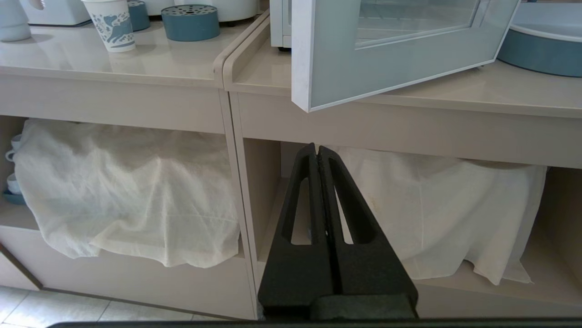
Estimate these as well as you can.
Is pixel (96,205) less than 200 centimetres from the camera?
A. No
B. Yes
B.
Length of the straight line joining pixel (101,166) and pixel (176,144)?
A. 7.4 centimetres
B. 14.6 centimetres
C. 20.4 centimetres
D. 10.4 centimetres
C.
Quick sanity check: pixel (101,166) more than 35 centimetres out from the camera?
A. Yes
B. No
A.
I want to know how far pixel (203,71) is from the camera.
A. 49.8 centimetres
B. 26.7 centimetres
A.
depth of pixel (432,305)
A. 116.8 centimetres
B. 79.7 centimetres
B.
Between pixel (23,310) and pixel (331,32), which is further from where the shot was taken?
A. pixel (23,310)
B. pixel (331,32)
A.
